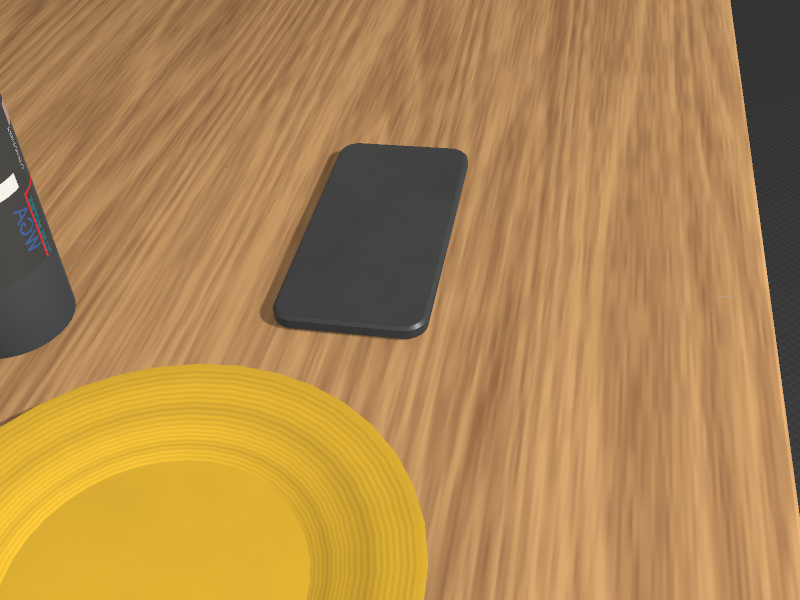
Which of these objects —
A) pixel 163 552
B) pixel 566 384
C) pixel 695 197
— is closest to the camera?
pixel 163 552

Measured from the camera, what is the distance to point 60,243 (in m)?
0.523

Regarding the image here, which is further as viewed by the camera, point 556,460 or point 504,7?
point 504,7

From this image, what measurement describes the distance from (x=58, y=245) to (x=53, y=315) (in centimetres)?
7.5

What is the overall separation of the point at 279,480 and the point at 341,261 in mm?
137

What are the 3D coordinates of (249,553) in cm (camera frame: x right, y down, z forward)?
(-5.7, 9.5, 36.2)

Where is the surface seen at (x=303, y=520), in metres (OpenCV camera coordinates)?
(-0.037, 0.085, 0.371)

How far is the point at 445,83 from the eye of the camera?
0.635m

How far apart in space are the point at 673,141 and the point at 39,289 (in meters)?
0.362

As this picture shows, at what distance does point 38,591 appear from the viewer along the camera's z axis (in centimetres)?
35.4

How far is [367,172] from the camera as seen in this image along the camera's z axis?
54.5 centimetres

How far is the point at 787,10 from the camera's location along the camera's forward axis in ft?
9.035

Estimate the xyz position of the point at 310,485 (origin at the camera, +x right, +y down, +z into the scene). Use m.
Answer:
(-0.035, 0.073, 0.379)

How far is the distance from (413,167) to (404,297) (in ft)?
0.370

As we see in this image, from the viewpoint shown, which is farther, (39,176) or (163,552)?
(39,176)

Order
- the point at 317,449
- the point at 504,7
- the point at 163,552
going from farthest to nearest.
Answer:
the point at 504,7 > the point at 317,449 > the point at 163,552

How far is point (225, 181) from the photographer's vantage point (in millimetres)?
560

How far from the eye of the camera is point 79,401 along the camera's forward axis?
410mm

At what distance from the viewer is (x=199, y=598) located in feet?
1.142

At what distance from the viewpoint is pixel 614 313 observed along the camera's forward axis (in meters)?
0.457

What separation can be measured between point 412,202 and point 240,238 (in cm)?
9.5

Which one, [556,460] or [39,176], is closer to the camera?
[556,460]

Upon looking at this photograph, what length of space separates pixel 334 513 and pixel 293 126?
0.306m
